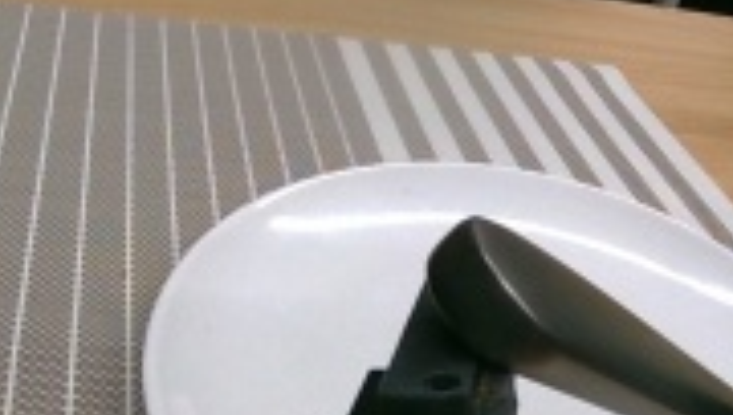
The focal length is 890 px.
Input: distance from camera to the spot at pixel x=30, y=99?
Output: approx. 35.0 cm
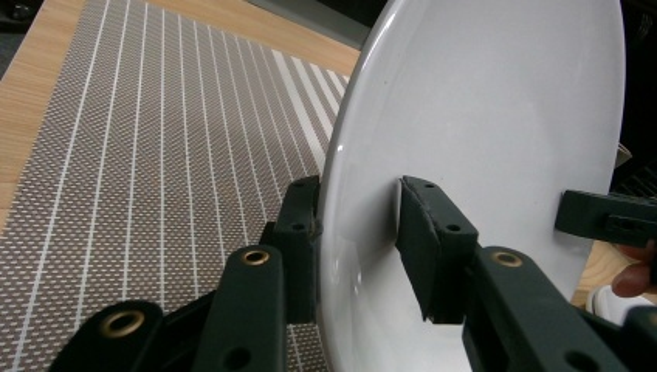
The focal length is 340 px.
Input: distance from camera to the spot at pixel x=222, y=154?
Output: approx. 20.2 cm
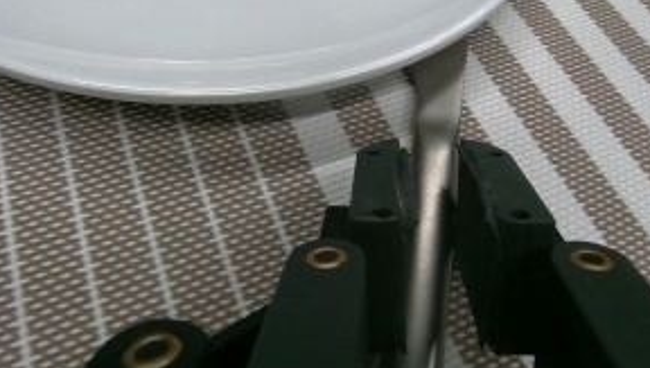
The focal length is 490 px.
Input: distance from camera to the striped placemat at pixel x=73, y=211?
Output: approx. 11.4 cm
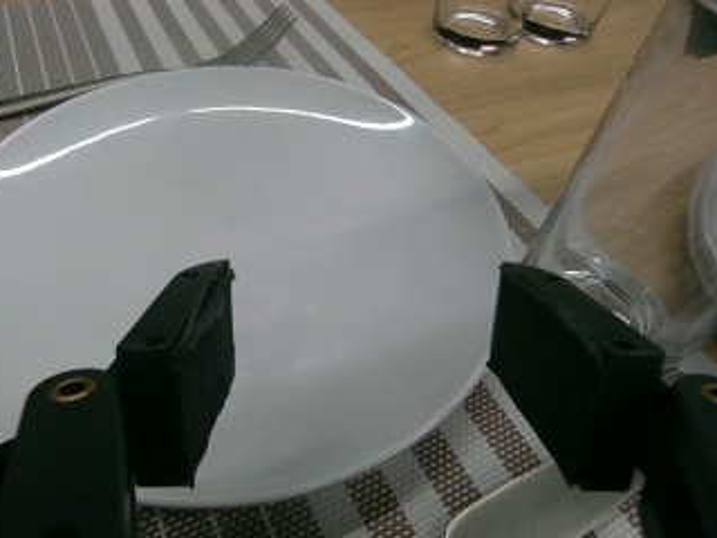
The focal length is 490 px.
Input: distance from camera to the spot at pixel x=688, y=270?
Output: approx. 13.3 cm
